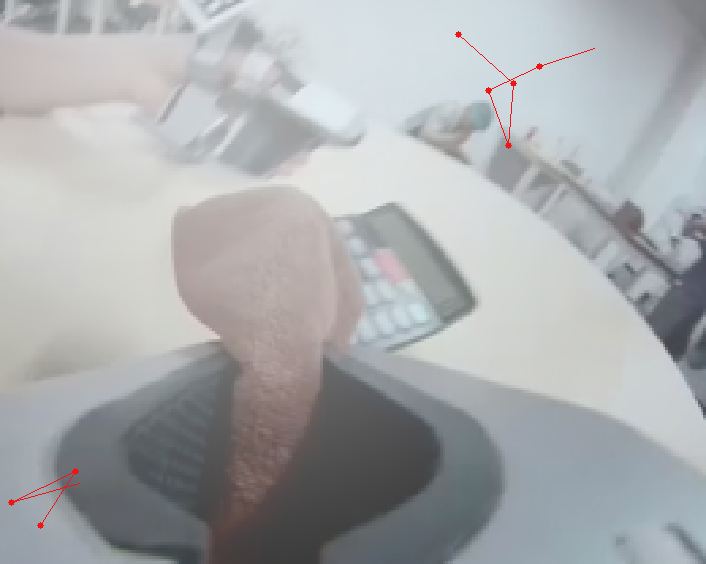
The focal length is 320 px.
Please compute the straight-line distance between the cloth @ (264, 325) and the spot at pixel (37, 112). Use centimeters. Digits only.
33.8
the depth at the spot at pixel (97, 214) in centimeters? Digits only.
18.5
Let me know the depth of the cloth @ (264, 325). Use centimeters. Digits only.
7.5
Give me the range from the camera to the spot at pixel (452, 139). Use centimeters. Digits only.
221.0
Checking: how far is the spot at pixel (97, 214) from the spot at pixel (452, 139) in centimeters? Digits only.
243.2
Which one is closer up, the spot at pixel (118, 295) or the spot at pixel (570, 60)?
spot at pixel (118, 295)
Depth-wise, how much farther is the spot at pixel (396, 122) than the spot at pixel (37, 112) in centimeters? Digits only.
271.7
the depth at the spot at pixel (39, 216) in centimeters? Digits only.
15.7
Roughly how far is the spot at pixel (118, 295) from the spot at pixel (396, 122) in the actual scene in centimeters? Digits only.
319.3
